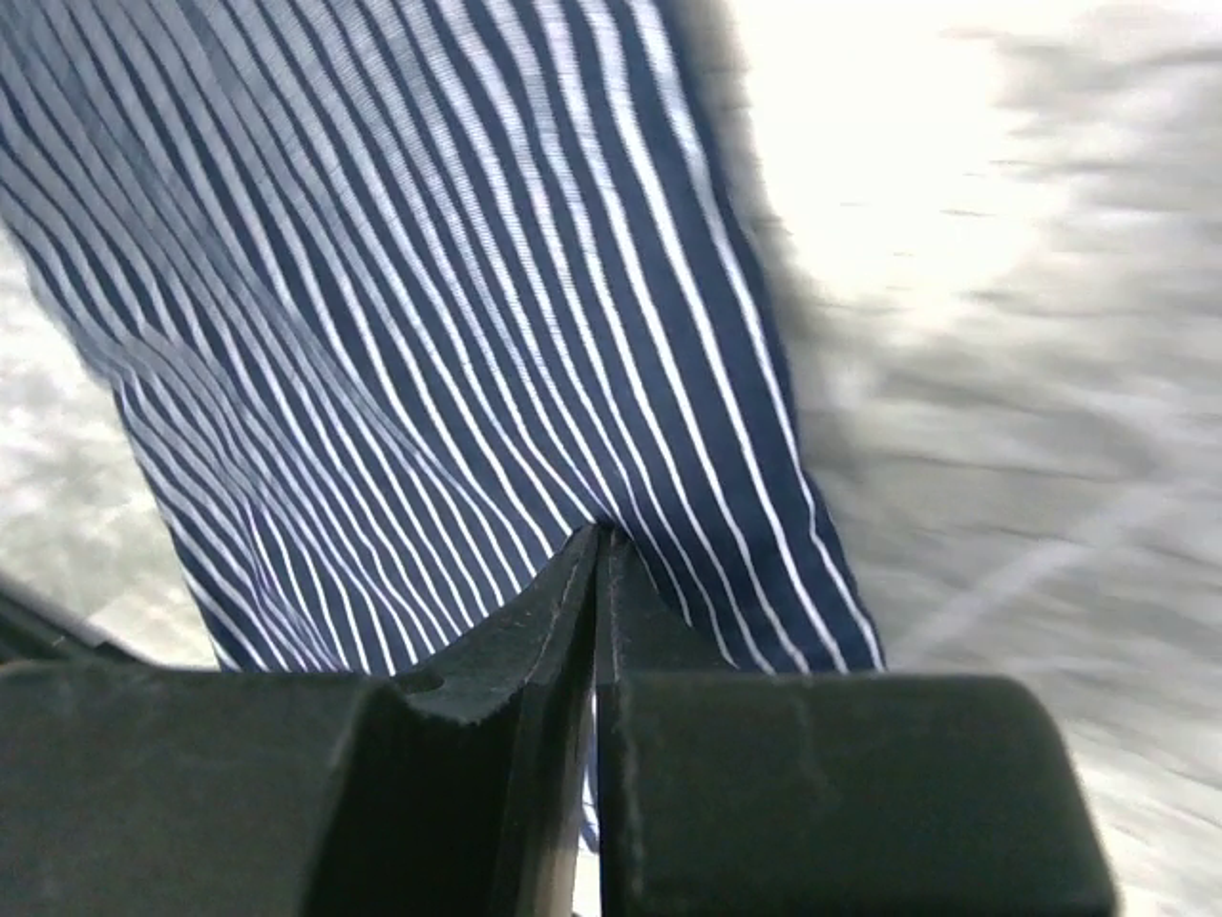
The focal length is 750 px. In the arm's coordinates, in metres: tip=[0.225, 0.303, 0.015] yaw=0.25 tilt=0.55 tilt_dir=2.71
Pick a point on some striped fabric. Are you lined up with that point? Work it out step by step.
Striped fabric: pixel (401, 268)
Spot straight below the gripper: (603, 542)
Gap right in the picture ≈ -0.040 m
Gap up in the picture ≈ 0.052 m
Picture right, in the arm's axes = (cos(yaw), sin(yaw)) = (cos(0.25), sin(0.25)) = (0.969, 0.247)
Picture up, in the arm's axes = (-sin(yaw), cos(yaw)) = (-0.247, 0.969)
Move = gap right × picture right + gap up × picture up = -0.040 × (0.969, 0.247) + 0.052 × (-0.247, 0.969) = (-0.052, 0.041) m
Target = tip + move = (0.225, 0.303) + (-0.052, 0.041) = (0.173, 0.344) m
Distance to move = √((-0.052)² + 0.041²) = 0.066 m
Lined up (within 0.02 m)? 0.066 ≥ 0.02, so no
